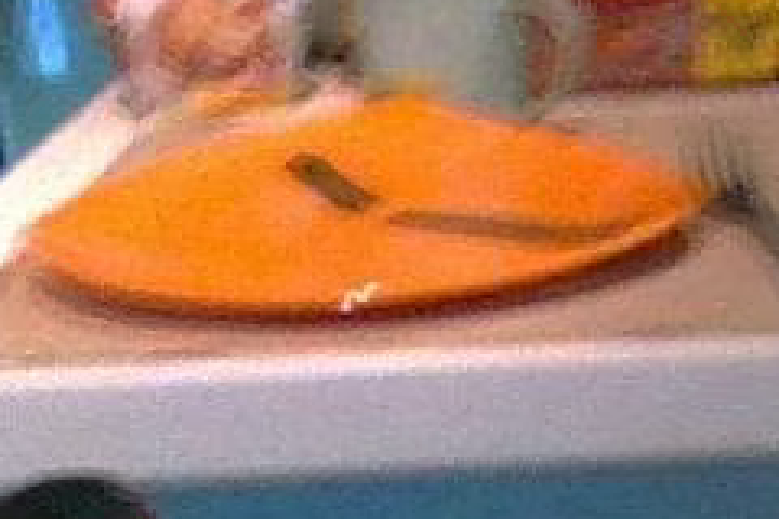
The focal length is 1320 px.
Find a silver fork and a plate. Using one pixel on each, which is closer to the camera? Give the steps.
Silver fork: at (728, 173), depth: about 54.3 cm
Plate: at (209, 231), depth: about 47.8 cm
Compare the depths: 47.8 < 54.3
Closer to the camera: plate
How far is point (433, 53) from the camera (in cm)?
57.6
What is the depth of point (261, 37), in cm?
68.1
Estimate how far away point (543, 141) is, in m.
0.545
